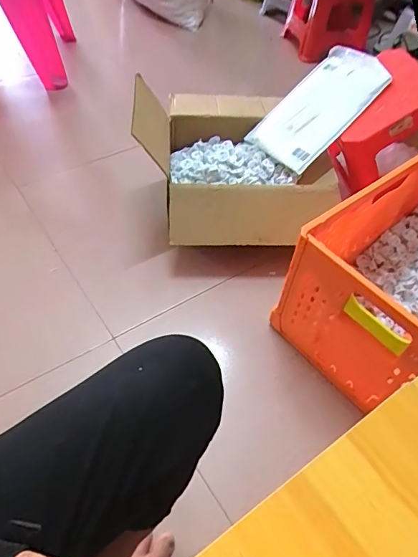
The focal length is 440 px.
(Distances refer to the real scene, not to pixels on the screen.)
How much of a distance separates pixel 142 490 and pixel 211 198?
722 millimetres

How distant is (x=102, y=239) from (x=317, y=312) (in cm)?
94.5

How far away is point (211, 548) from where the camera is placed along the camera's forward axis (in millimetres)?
283

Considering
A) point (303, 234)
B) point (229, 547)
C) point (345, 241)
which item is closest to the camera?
point (229, 547)

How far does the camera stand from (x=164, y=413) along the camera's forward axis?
0.42 m

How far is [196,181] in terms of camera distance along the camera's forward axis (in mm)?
1078

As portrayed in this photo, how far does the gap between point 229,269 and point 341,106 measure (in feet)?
1.60

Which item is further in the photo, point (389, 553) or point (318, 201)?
point (318, 201)

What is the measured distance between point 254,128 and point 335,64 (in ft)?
0.86

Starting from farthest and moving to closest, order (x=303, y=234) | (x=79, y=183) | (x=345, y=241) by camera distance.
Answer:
1. (x=79, y=183)
2. (x=345, y=241)
3. (x=303, y=234)

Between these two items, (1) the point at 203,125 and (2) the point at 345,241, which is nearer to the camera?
(2) the point at 345,241

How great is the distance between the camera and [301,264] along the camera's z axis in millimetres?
793

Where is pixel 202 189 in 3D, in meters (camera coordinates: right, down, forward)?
(-0.015, -0.210, 1.032)

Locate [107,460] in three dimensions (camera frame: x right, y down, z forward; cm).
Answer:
(-9.3, 16.8, 40.1)

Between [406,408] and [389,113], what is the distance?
876mm

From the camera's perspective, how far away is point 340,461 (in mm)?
321

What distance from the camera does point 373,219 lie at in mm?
1004

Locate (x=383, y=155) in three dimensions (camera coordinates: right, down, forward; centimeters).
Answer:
(51.6, -36.3, 128.4)

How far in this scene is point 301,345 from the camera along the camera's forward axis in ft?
3.05

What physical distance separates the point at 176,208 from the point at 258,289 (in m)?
0.28

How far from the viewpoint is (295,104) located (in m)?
1.14

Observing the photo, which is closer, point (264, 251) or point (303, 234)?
point (303, 234)

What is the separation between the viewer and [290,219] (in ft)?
3.25
